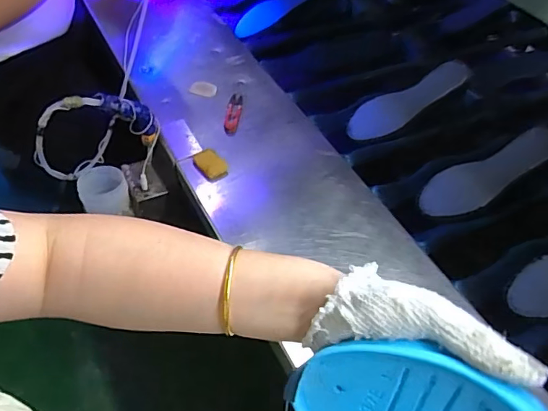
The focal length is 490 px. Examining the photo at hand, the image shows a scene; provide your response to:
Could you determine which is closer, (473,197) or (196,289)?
(196,289)

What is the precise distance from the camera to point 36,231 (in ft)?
1.025

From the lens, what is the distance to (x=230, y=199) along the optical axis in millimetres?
706

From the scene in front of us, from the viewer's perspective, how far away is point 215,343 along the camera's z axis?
123.7 centimetres

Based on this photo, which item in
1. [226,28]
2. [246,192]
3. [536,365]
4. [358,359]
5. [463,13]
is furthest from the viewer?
[463,13]

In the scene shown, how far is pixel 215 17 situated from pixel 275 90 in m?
0.296

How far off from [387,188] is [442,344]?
0.550 m

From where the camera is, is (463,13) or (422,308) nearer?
(422,308)

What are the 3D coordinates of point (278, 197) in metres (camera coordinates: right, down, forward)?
(0.007, -0.012, 0.715)

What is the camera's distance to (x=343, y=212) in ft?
2.298

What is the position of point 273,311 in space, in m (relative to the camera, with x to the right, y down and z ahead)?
(0.000, 0.069, 0.317)

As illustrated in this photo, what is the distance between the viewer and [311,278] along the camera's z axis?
317 mm

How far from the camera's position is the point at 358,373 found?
30.1 cm

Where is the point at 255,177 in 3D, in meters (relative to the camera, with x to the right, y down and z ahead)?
(-0.028, -0.042, 0.732)

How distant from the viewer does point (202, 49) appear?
0.951m

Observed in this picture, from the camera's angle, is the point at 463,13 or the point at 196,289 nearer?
the point at 196,289

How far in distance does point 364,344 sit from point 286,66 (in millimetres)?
845

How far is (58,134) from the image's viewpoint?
0.794 m

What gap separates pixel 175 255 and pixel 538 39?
1.226 m

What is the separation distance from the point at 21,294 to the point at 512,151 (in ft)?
2.381

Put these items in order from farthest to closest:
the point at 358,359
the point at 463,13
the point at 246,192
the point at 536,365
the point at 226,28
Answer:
1. the point at 463,13
2. the point at 226,28
3. the point at 246,192
4. the point at 358,359
5. the point at 536,365

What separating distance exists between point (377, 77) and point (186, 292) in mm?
831

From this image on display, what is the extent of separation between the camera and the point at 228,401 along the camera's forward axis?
1.222m
